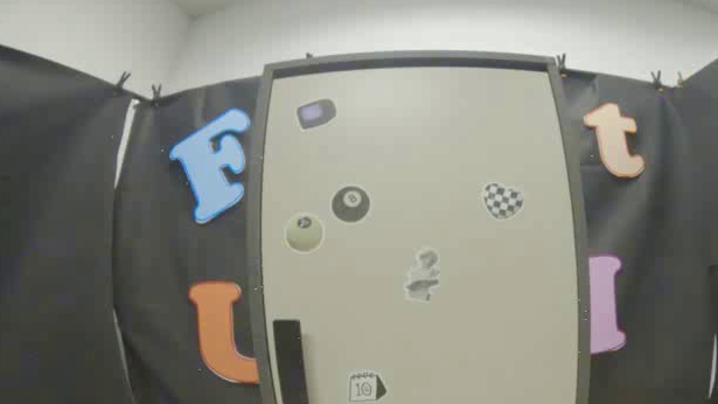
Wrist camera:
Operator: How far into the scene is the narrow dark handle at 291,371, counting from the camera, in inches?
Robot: 15.3 in
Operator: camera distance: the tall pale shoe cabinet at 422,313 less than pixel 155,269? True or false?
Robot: true
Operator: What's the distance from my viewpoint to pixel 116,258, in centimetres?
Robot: 111.0 cm
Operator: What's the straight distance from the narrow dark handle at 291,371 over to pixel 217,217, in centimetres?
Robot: 85.0 cm
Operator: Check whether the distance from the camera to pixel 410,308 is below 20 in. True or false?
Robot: true
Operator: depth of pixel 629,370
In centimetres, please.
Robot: 78.6 cm
